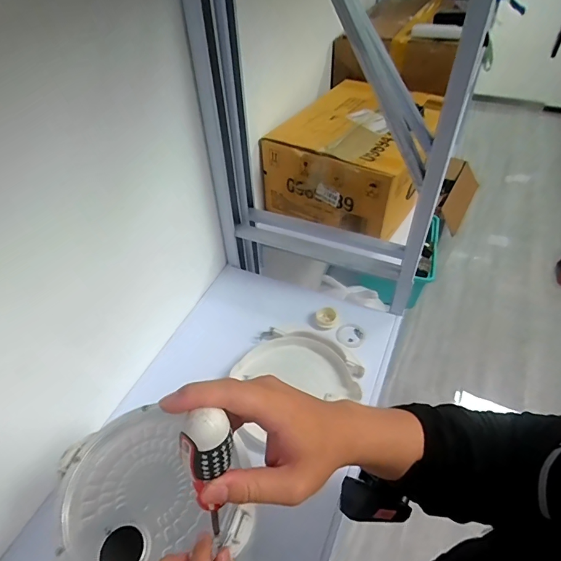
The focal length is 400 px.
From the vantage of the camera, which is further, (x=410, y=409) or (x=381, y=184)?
(x=381, y=184)

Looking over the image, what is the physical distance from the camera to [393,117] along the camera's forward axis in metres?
0.596

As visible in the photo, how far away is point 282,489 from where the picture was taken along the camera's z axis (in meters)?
0.273

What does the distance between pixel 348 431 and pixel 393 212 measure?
83.7 cm

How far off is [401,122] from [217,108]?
1.017 feet

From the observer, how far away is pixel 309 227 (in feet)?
2.915

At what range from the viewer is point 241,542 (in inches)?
15.39

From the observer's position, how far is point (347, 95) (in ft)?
3.689

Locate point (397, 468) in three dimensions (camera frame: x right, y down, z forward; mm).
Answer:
(101, 162, 343)

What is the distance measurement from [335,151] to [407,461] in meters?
0.851

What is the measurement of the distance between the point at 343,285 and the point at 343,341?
910 millimetres

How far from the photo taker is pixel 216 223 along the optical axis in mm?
842

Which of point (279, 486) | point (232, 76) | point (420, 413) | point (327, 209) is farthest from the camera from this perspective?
point (327, 209)

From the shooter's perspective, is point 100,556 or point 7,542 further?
point 7,542

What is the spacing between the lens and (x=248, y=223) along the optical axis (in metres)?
0.915

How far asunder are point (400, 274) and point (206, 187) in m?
0.411

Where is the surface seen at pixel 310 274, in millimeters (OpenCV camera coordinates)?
(132, -29, 1756)

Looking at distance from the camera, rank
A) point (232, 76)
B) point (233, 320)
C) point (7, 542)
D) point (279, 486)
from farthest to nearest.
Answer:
point (233, 320) > point (232, 76) > point (7, 542) > point (279, 486)

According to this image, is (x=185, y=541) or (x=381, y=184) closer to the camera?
(x=185, y=541)

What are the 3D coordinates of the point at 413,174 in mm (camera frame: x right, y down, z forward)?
(217, -172, 648)

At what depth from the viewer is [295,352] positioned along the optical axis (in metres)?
0.755

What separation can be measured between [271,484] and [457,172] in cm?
267.5

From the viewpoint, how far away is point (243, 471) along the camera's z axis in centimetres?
27.5
